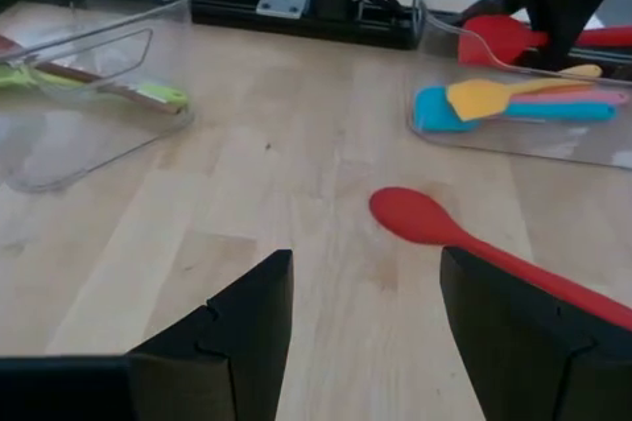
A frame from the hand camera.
### In this image, how far are the gripper's fingertips from the red blade at pixel x=499, y=37?
0.32 m.

